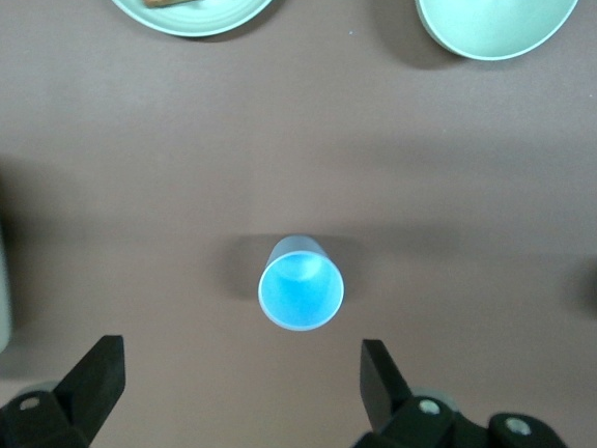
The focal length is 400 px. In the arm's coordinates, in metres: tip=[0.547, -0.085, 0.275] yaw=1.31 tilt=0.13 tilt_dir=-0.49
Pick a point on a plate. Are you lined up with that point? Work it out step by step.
Plate: at (206, 17)
Spot straight below the gripper: (266, 211)
Gap right in the picture: about -0.054 m
Gap up in the picture: about 0.194 m
Picture right, in the arm's axes = (cos(yaw), sin(yaw)) = (cos(1.31), sin(1.31)) = (0.258, 0.966)
Picture up, in the arm's axes = (-sin(yaw), cos(yaw)) = (-0.966, 0.258)
Move = gap right * picture right + gap up * picture up = -0.054 * (0.258, 0.966) + 0.194 * (-0.966, 0.258) = (-0.201, -0.002) m
Goal = tip + move = (0.547, -0.085) + (-0.201, -0.002) = (0.346, -0.087) m
Length of the move = sqrt((-0.201)^2 + (-0.002)^2) = 0.201 m
Lined up (within 0.02 m)? 0.201 >= 0.02, so no
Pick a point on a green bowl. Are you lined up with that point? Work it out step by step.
Green bowl: at (489, 7)
Spot straight below the gripper: (266, 211)
Gap right in the picture: about 0.211 m
Gap up in the picture: about 0.196 m
Picture right, in the arm's axes = (cos(yaw), sin(yaw)) = (cos(1.31), sin(1.31)) = (0.258, 0.966)
Picture up, in the arm's axes = (-sin(yaw), cos(yaw)) = (-0.966, 0.258)
Move = gap right * picture right + gap up * picture up = 0.211 * (0.258, 0.966) + 0.196 * (-0.966, 0.258) = (-0.135, 0.254) m
Goal = tip + move = (0.547, -0.085) + (-0.135, 0.254) = (0.412, 0.169) m
Length of the move = sqrt((-0.135)^2 + 0.254^2) = 0.288 m
Lined up (within 0.02 m)? 0.288 >= 0.02, so no
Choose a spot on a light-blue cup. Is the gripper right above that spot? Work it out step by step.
Light-blue cup: at (301, 286)
Spot straight below the gripper: (266, 211)
Gap right in the picture: about 0.036 m
Gap up in the picture: about -0.081 m
Picture right, in the arm's axes = (cos(yaw), sin(yaw)) = (cos(1.31), sin(1.31)) = (0.258, 0.966)
Picture up, in the arm's axes = (-sin(yaw), cos(yaw)) = (-0.966, 0.258)
Move = gap right * picture right + gap up * picture up = 0.036 * (0.258, 0.966) + (-0.081) * (-0.966, 0.258) = (0.088, 0.014) m
Goal = tip + move = (0.547, -0.085) + (0.088, 0.014) = (0.635, -0.071) m
Length of the move = sqrt(0.088^2 + 0.014^2) = 0.089 m
Lined up (within 0.02 m)? 0.089 >= 0.02, so no
